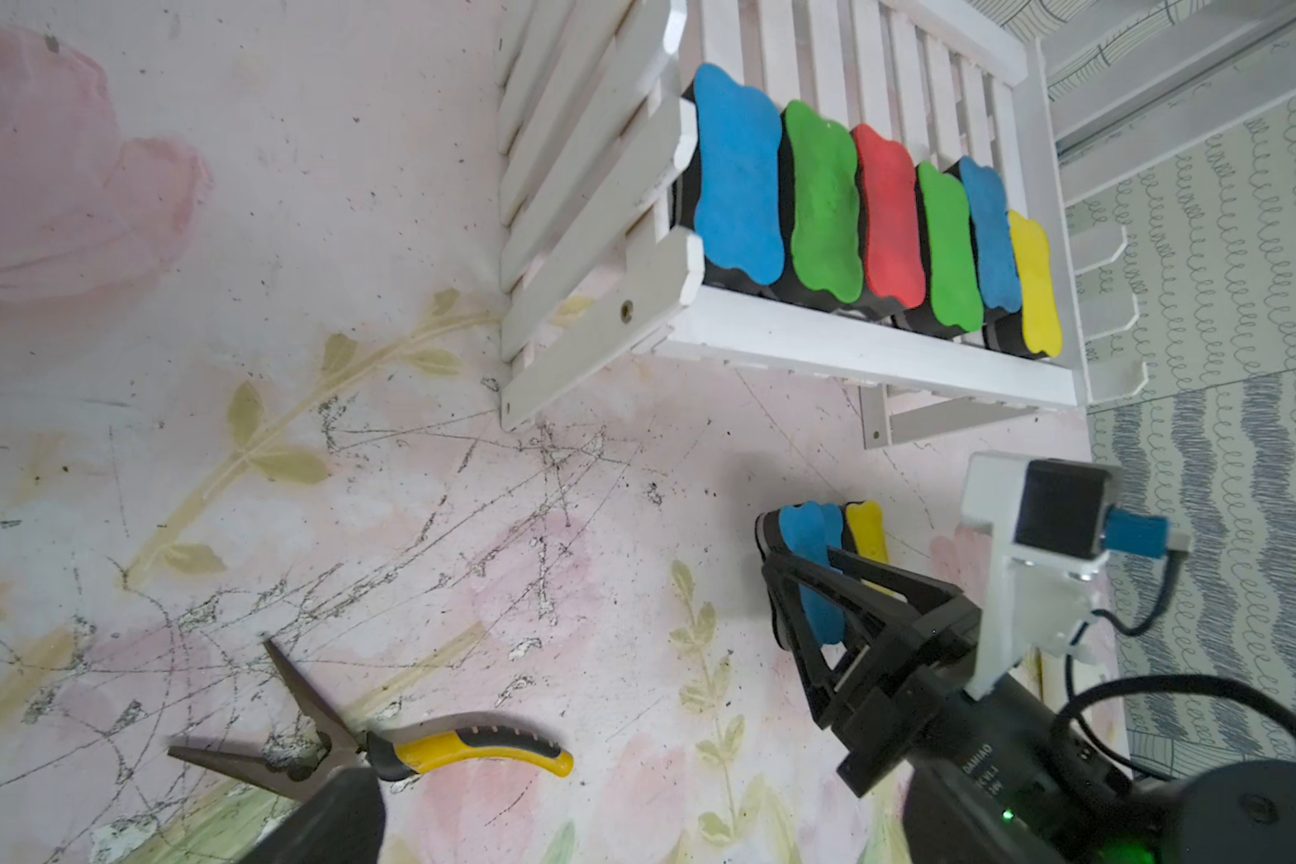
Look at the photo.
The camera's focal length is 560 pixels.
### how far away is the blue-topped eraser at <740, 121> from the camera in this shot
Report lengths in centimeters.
19 centimeters.

